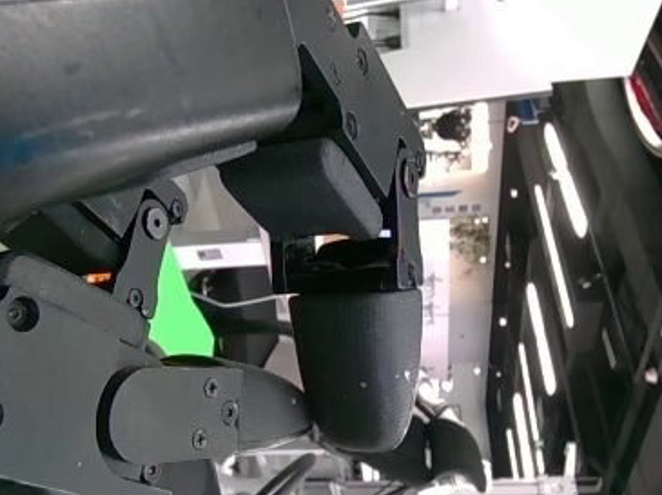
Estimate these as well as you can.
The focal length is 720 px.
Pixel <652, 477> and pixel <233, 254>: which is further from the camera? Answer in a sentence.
Pixel <652, 477> sits farther back.

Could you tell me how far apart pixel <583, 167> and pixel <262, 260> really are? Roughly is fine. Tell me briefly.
Looks like 5.4 m.

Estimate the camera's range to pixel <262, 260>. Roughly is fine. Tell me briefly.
1.4 m from the camera.

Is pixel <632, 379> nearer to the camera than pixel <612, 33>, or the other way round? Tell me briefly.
Looks like pixel <612, 33>.

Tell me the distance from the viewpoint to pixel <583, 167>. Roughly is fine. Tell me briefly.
Looks like 6.3 m.

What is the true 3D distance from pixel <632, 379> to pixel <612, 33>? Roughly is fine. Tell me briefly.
Approximately 4.2 m.

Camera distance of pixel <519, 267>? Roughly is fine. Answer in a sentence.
The camera is 6.2 m from pixel <519, 267>.

